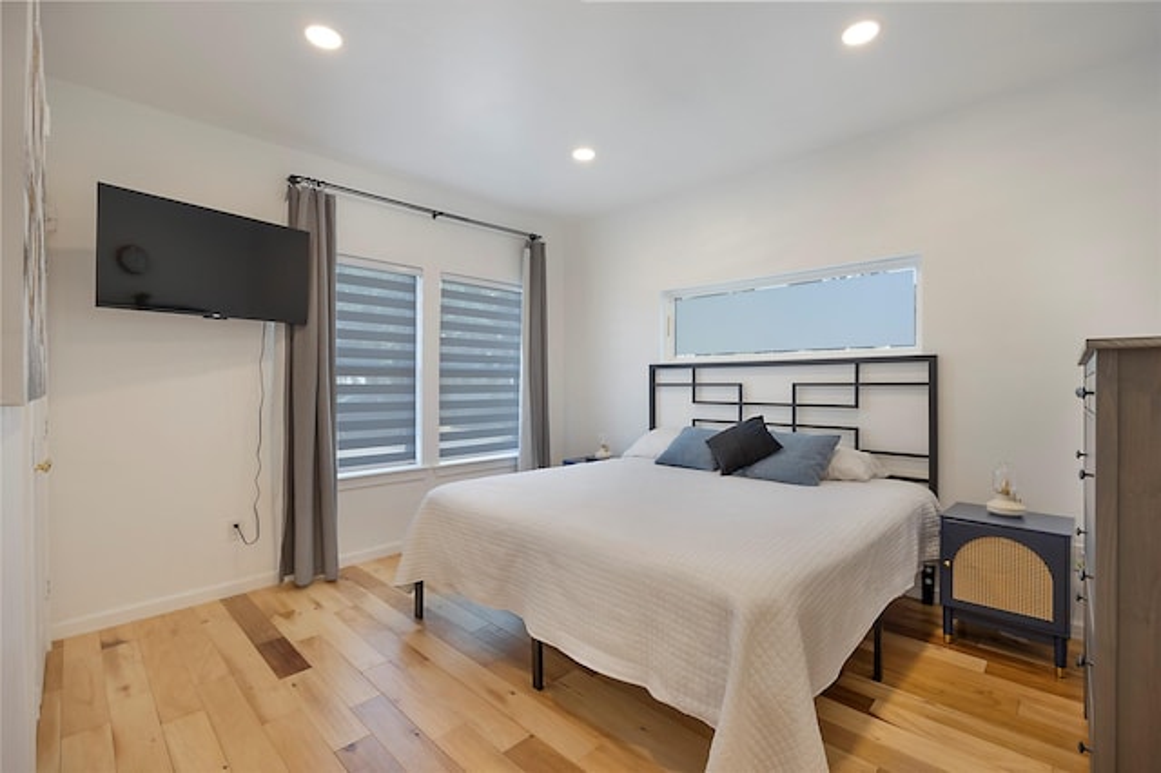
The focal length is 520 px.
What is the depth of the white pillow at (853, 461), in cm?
290.0
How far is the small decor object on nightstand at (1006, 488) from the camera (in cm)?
254.2
